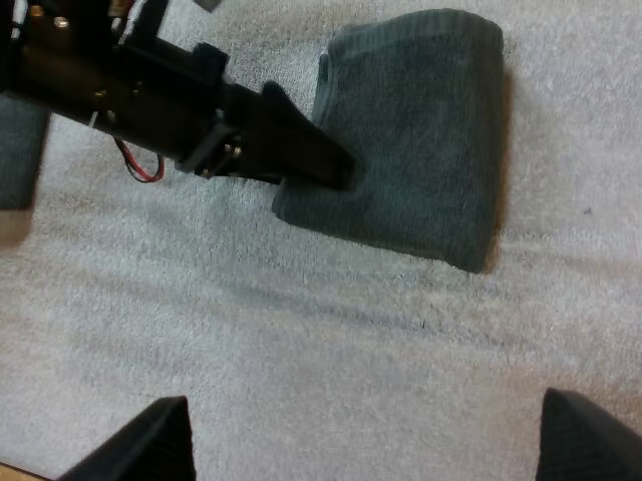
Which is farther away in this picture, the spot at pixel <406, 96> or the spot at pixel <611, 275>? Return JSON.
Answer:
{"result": "spot at pixel <406, 96>"}
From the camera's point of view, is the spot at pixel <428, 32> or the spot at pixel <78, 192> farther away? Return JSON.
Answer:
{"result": "spot at pixel <78, 192>"}
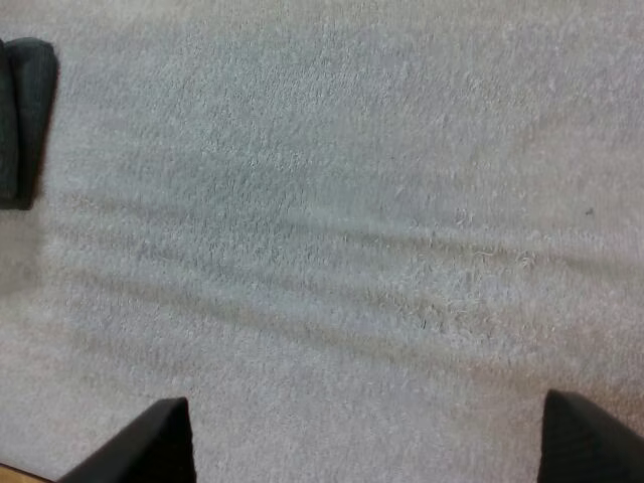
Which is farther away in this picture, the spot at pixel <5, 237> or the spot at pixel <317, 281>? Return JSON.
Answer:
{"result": "spot at pixel <5, 237>"}
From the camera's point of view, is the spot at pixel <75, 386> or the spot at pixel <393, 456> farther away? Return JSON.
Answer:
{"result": "spot at pixel <75, 386>"}
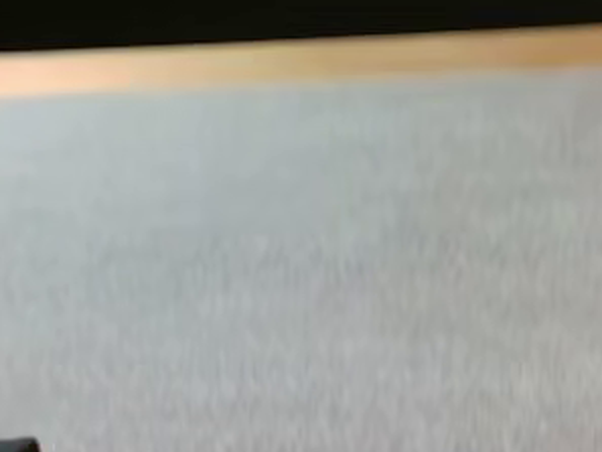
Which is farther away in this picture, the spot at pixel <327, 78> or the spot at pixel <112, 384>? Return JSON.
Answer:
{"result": "spot at pixel <327, 78>"}
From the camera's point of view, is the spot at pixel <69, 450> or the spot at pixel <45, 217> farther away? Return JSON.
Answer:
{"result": "spot at pixel <45, 217>"}
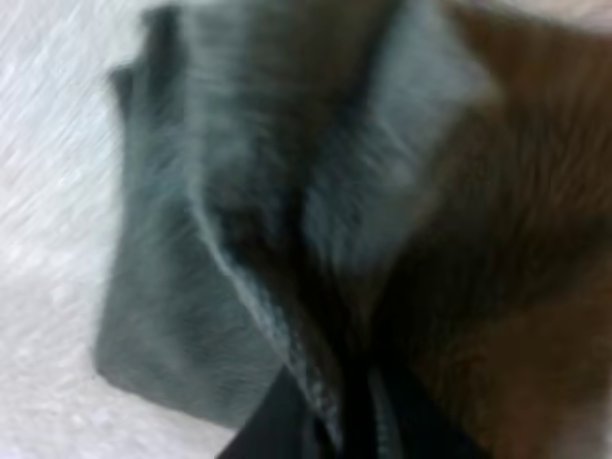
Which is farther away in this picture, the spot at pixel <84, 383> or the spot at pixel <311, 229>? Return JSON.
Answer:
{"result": "spot at pixel <84, 383>"}
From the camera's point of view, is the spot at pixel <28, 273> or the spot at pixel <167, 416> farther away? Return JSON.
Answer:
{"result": "spot at pixel <28, 273>"}
